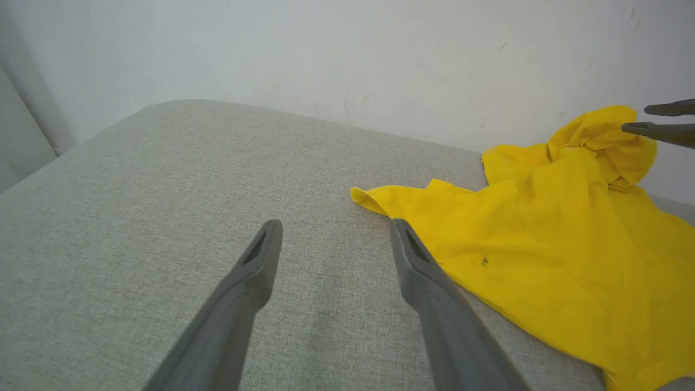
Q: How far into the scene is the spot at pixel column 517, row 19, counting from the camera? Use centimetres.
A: About 39 cm.
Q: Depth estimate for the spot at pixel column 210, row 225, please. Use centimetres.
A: About 20 cm.
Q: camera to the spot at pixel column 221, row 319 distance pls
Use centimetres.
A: About 6 cm.
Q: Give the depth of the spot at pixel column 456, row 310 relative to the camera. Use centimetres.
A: About 7 cm.
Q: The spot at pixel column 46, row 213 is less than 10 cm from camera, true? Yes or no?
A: No.
